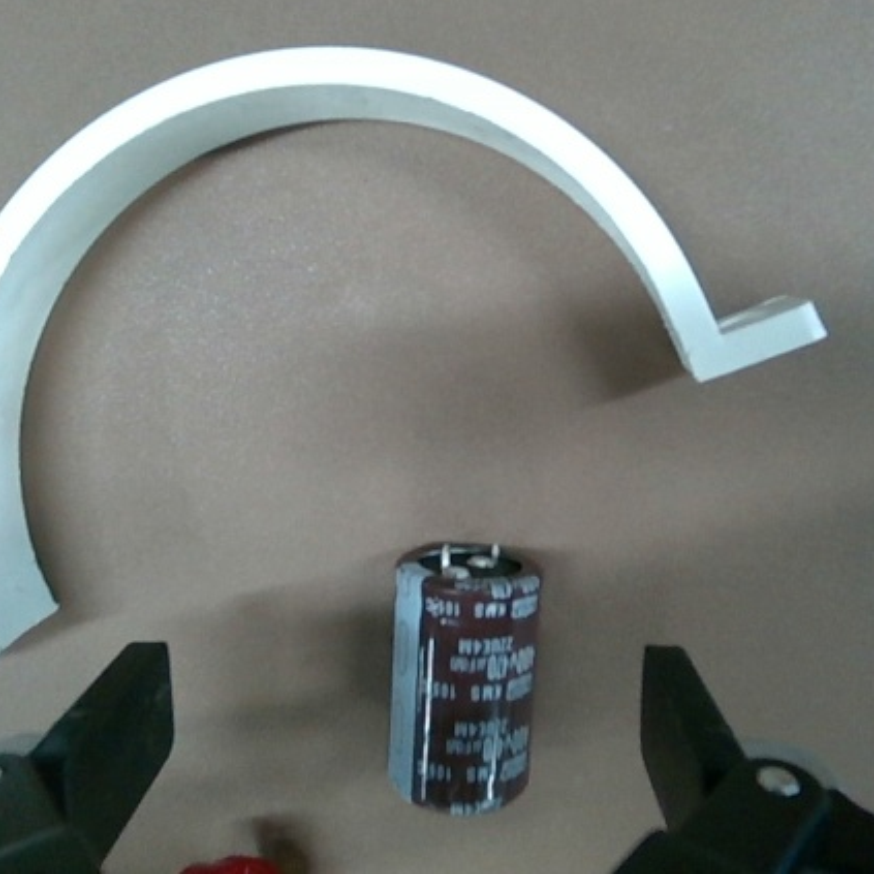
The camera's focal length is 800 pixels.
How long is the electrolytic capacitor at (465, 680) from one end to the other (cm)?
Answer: 5.2
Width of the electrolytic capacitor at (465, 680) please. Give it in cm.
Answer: 2.8
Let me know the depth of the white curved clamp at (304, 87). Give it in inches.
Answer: 6.0
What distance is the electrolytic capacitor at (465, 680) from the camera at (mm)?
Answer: 151
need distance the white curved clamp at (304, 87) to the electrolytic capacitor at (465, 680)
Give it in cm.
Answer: 11.6
